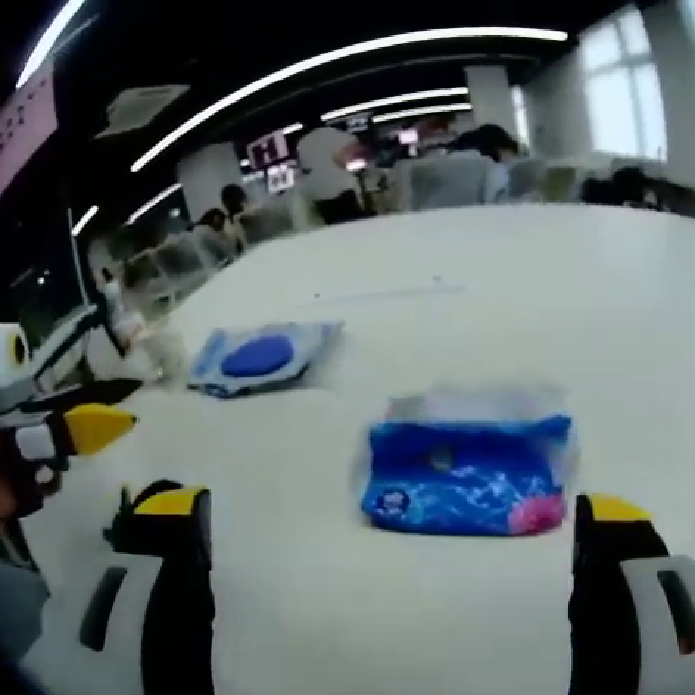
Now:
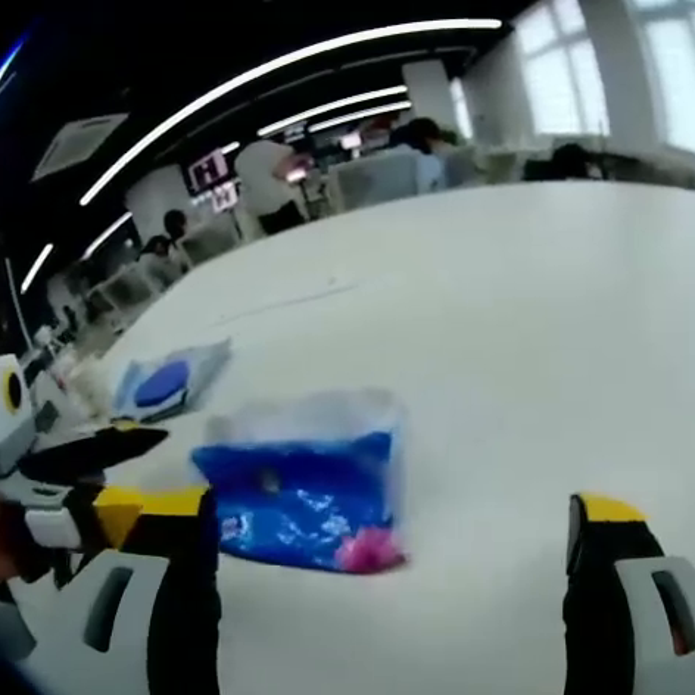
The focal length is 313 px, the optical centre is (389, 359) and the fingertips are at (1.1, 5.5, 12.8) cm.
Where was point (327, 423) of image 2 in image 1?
[507, 407]
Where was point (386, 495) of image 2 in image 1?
[552, 470]
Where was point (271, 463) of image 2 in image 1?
[452, 441]
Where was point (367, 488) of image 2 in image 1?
[535, 464]
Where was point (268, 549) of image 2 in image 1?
[437, 520]
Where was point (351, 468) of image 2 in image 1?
[522, 448]
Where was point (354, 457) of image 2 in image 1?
[530, 437]
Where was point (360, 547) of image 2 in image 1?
[530, 513]
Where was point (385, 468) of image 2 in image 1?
[555, 448]
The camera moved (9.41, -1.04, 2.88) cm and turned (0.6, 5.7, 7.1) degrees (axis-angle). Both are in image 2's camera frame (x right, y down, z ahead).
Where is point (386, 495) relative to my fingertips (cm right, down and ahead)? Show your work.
Same point in image 1: (552, 470)
Lens distortion: too large to triangulate
Depth ≈ 14.9 cm
Right of the camera ≈ -0.1 cm
Down from the camera ≈ 7.0 cm
Offset = (right, down, depth) − fingertips = (-0.1, 7.0, 14.9) − (1.1, 5.5, 12.8) = (-1.2, 1.5, 2.1) cm
Between the fingers? no
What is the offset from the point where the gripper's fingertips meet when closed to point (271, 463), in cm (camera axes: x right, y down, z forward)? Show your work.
Same point in image 1: (452, 441)
Lens distortion: too large to triangulate
Depth ≈ 16.4 cm
Right of the camera ≈ -6.8 cm
Down from the camera ≈ 6.0 cm
Offset = (right, down, depth) − fingertips = (-6.8, 6.0, 16.4) − (1.1, 5.5, 12.8) = (-7.9, 0.5, 3.6) cm
Between the fingers? no
